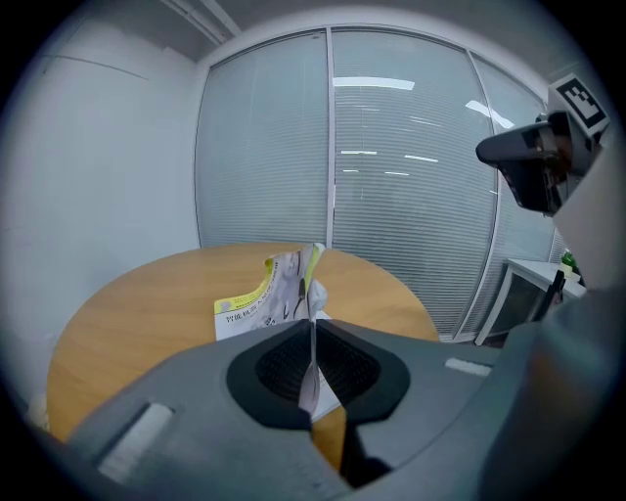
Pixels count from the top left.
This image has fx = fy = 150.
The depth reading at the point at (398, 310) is twenty-seven centimetres.
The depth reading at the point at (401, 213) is seventy-two centimetres.
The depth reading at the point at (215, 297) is twenty-nine centimetres.
